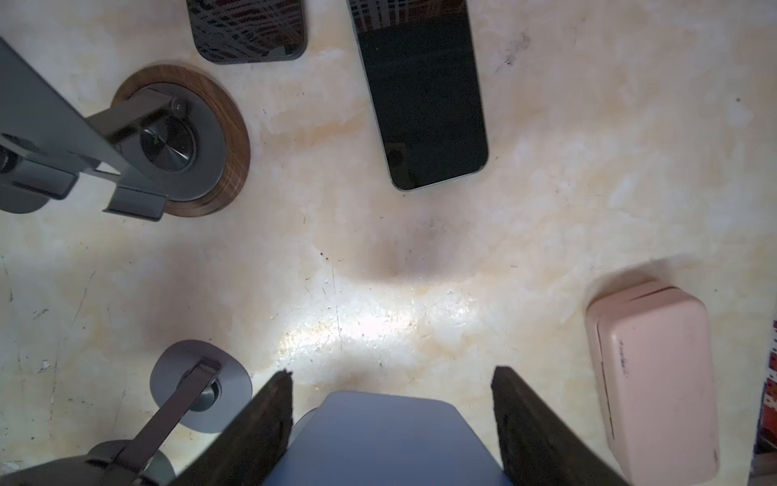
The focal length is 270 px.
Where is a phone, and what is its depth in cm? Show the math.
Pixel: (414, 37)
Endpoints: (371, 96), (476, 74)
Size in the image = sqrt((476 - 371)**2 + (96 - 74)**2) = 107 px
True size ~ 6.9 cm
Depth = focal length * true size / size in the image = 270 * 6.9 / 107 = 17.4 cm
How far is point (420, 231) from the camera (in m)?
0.206
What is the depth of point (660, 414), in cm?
20.7
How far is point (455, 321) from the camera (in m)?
0.223
